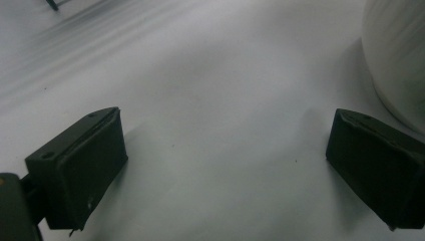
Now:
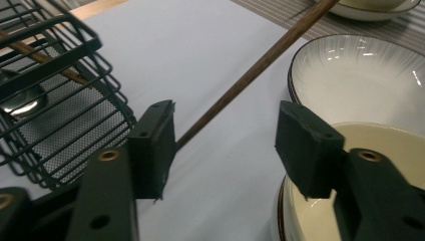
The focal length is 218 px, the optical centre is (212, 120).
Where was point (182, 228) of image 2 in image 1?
[203, 58]
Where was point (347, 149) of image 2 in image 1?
out of view
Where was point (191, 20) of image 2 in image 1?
out of view
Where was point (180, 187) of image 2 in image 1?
[201, 12]
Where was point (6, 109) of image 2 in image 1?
out of view
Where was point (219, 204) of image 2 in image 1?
[258, 34]
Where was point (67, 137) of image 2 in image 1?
out of view
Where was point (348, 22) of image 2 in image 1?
out of view
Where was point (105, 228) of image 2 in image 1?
on the gripper
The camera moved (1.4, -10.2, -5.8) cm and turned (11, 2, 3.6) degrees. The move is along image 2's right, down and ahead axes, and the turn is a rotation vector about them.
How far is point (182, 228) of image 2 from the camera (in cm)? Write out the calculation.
Match in image 1: (203, 58)
Lens distortion: small
With the camera's turn undone = (203, 58) rotated by (-11, -2, -3.6) degrees = (193, 102)
Shift in y = 102 - 228 = -126 px
Pixels from centre = 102 - 120 = -18 px
Depth = (focal length * move down - pixels from centre * move ahead) / shift = (218 * (-10.2) - (-18) * (-5.8)) / (-126) = (-2223.6 - 104.4) / (-126) = -2328 / (-126) = 18.5 cm
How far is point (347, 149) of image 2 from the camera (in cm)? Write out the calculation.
Match in image 1: out of view, so can't triangulate
Depth ~ 14.9 cm
